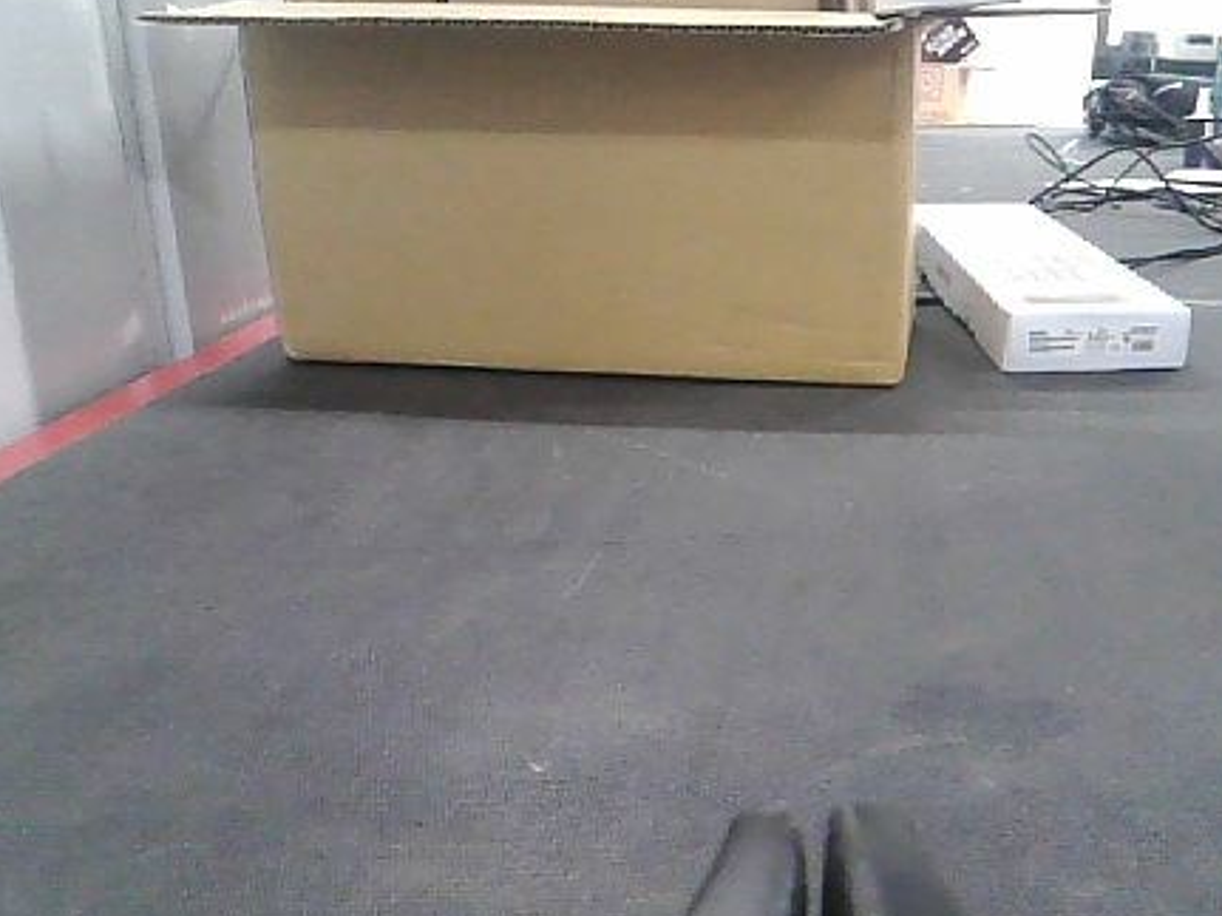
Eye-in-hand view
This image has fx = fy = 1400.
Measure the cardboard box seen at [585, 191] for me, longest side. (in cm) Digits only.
44.6

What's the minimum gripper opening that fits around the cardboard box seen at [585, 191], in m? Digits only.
0.247

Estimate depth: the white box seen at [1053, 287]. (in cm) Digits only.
110.4

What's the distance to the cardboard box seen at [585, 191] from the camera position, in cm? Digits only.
95.9

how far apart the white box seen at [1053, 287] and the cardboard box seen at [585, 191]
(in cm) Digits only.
37.5

